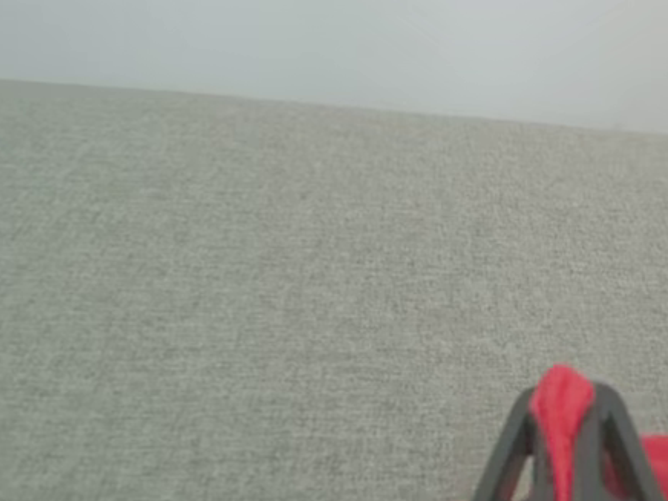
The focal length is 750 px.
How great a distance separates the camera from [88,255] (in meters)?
0.242

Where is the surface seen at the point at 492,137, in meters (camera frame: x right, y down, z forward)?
(0.065, -0.048, 0.316)

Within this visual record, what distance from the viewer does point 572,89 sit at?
497 mm

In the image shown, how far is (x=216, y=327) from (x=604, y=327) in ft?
0.345

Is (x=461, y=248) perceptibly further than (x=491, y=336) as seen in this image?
Yes

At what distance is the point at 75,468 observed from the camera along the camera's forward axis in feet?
0.572

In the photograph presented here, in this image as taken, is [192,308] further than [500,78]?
No

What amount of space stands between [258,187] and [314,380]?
0.340 feet

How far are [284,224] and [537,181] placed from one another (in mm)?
95

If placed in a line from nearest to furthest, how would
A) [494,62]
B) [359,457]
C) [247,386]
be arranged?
[359,457], [247,386], [494,62]

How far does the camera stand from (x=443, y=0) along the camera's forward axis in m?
0.483

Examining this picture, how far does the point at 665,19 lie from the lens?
463mm

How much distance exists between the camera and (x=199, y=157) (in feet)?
0.986

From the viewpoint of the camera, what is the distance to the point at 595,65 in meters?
0.486

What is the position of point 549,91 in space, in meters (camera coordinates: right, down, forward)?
(0.140, -0.107, 0.499)

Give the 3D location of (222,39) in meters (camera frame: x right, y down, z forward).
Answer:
(-0.062, -0.126, 0.517)

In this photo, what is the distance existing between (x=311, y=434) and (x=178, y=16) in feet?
1.282

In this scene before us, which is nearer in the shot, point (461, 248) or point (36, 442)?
point (36, 442)

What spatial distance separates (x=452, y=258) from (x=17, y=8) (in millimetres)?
388

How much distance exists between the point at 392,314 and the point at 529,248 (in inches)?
2.23

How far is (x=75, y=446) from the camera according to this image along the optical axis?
0.179 meters

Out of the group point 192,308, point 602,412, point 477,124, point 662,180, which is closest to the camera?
point 602,412

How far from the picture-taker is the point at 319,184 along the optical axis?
0.913ft
